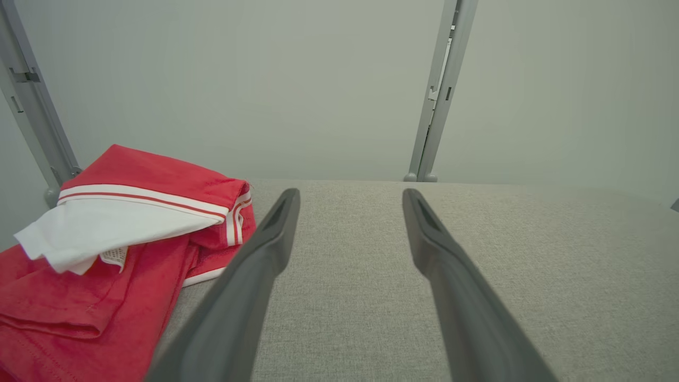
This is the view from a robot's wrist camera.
the spot at (478,164) vs the spot at (469,23) closest	The spot at (469,23)
the spot at (353,266) depth (from camera)	0.293 meters
d(the spot at (409,206), the spot at (187,84))	0.718 meters
camera depth of the spot at (409,206)	0.098 meters
the spot at (187,84) z-depth	0.634 meters
the spot at (565,29) camera depth	0.615 meters
the spot at (230,26) observed depth	0.580 meters
Euclidean the spot at (353,266)–the spot at (230,26)	0.597 meters
